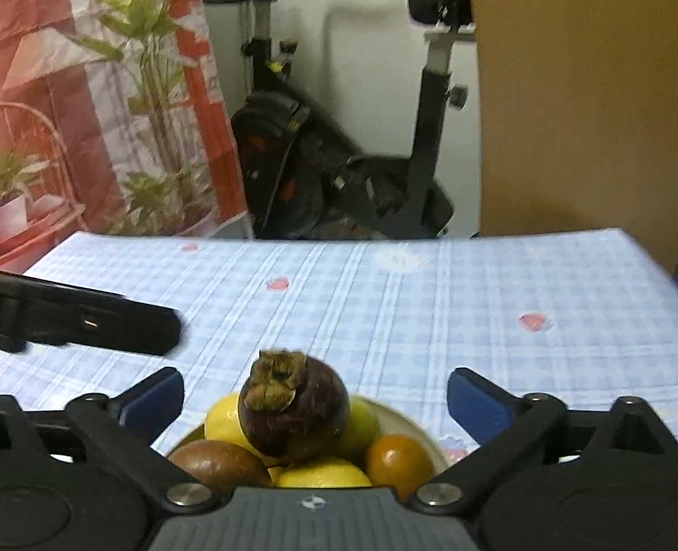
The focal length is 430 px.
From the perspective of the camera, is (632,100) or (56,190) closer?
(632,100)

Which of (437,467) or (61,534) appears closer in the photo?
(61,534)

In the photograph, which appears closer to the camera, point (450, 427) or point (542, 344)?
point (450, 427)

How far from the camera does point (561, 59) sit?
41.2 cm

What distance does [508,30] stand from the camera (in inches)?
17.10

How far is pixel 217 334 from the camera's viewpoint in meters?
0.400

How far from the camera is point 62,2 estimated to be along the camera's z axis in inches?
28.25

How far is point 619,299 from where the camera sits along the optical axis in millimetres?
359

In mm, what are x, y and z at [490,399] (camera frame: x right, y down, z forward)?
(39, 32, 101)

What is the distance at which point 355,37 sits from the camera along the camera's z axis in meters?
1.230

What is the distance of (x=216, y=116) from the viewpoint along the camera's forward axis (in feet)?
3.864

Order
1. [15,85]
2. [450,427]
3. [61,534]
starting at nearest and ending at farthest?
1. [61,534]
2. [450,427]
3. [15,85]

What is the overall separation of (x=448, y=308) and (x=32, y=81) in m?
1.023

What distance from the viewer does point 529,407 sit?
8.7 cm

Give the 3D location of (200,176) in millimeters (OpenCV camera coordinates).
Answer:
(-408, -295, 1200)

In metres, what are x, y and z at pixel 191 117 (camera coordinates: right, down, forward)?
(-0.421, -0.455, 1.122)

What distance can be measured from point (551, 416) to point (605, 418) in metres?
0.014

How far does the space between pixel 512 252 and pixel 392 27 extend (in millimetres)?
990

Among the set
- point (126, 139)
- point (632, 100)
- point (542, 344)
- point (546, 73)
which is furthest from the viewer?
point (126, 139)

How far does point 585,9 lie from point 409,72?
0.890 m

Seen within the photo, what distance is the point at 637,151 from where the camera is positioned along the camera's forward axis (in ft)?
1.333

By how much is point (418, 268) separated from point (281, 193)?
0.997 meters

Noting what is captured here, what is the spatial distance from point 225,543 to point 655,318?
0.425m
